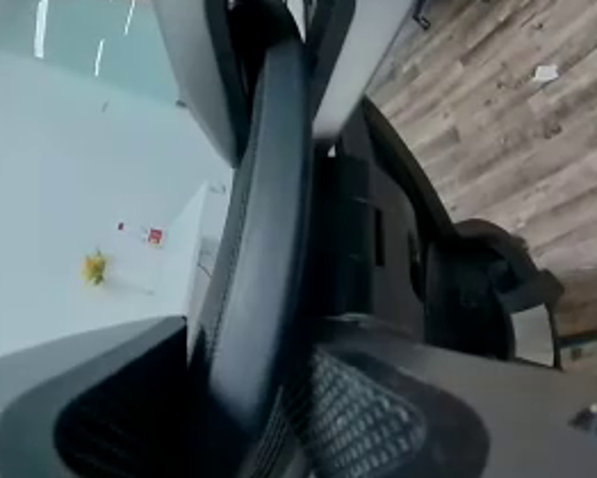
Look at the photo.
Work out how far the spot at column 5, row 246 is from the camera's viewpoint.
About 1.189 metres from the camera.

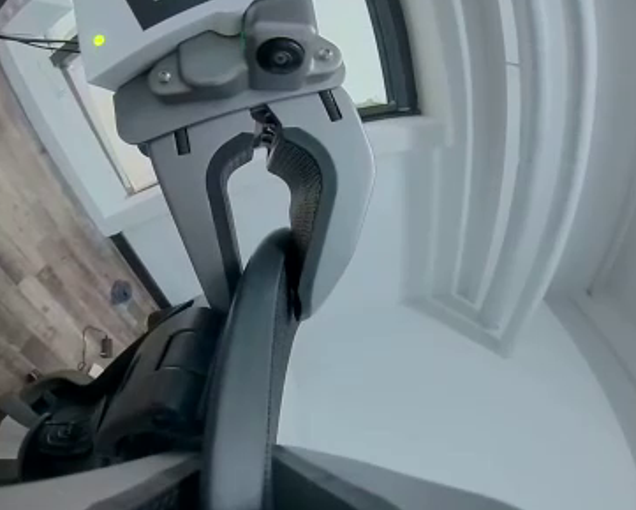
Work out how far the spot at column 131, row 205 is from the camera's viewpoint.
About 1.207 metres from the camera.

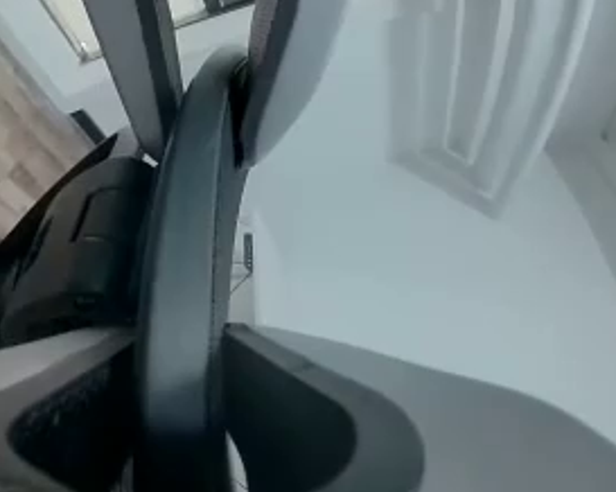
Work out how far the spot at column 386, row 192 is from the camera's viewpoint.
About 2.017 metres from the camera.

